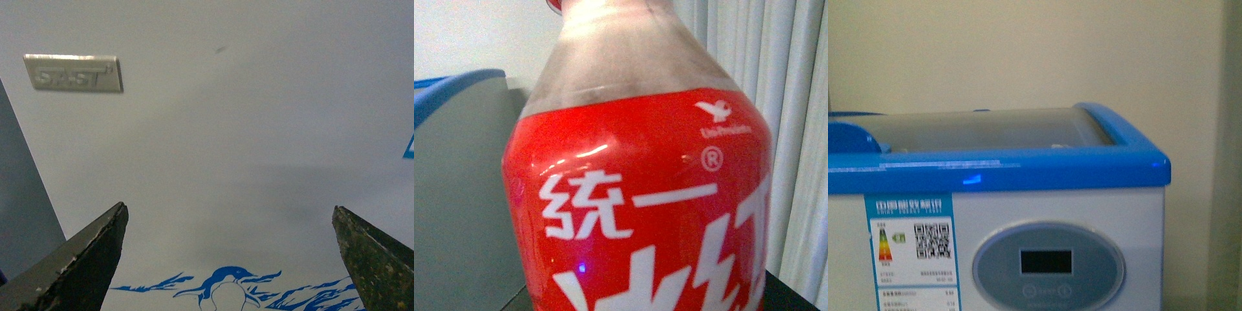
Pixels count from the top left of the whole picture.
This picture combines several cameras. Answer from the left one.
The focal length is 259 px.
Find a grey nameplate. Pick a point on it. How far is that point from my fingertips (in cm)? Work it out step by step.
Where the fingertips would meet: at (229, 213), depth ≈ 10.2 cm
Grey nameplate: at (73, 73), depth ≈ 18.7 cm
Ahead = object depth - fingertip depth = 18.7 - 10.2 = 8.5 cm
Right of the fingertips ≈ -10.7 cm
Down from the fingertips ≈ -8.4 cm
Total distance = √(ahead² + right² + down²) = √(8.5² + (-10.7)² + (-8.4)²) = 16.0 cm
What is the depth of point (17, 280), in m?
0.061
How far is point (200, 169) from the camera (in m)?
0.218
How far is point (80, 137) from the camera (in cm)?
21.5
